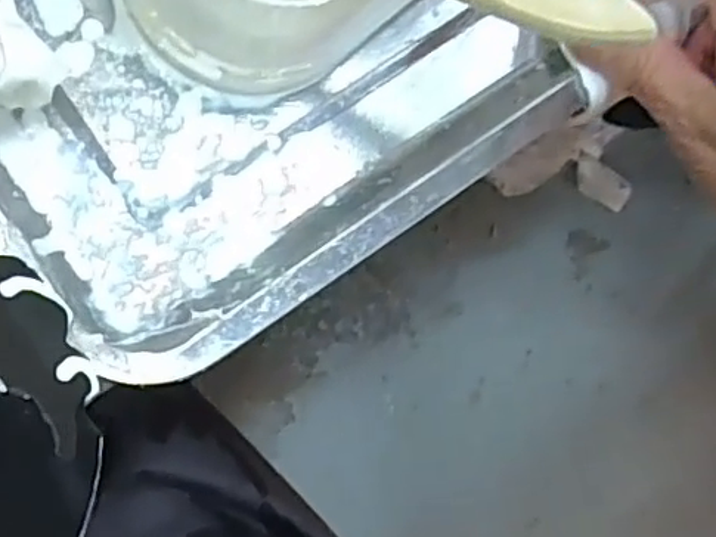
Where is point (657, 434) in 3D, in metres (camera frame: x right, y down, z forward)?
(0.406, 0.236, 1.216)

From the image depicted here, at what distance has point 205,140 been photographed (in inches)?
12.09

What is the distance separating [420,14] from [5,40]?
0.158m

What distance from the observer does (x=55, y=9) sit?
0.296 m

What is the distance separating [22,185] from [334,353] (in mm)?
855

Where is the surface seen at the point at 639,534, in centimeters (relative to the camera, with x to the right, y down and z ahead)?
(38.2, 37.3, 118.9)

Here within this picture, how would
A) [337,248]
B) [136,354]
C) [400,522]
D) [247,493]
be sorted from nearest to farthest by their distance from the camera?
[136,354] < [337,248] < [247,493] < [400,522]

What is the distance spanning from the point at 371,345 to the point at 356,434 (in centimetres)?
12.3

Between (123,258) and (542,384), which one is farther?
(542,384)

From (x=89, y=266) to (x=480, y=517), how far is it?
993 millimetres

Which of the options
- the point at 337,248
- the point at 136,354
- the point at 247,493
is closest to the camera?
the point at 136,354

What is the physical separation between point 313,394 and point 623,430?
442 millimetres

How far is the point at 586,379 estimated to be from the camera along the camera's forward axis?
1.224 meters

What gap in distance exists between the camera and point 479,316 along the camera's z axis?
1203 millimetres

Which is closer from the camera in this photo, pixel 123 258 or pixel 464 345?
pixel 123 258

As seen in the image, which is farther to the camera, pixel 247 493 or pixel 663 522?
pixel 663 522

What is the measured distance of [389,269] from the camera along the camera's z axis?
45.68 inches

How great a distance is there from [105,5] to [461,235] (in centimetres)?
92.7

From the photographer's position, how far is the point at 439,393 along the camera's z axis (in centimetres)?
116.8

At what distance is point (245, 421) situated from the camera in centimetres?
105.3

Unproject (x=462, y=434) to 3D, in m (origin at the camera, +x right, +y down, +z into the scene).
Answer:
(0.142, 0.235, 1.176)

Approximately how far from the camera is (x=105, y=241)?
11.48 inches

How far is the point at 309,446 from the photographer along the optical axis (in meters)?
1.099
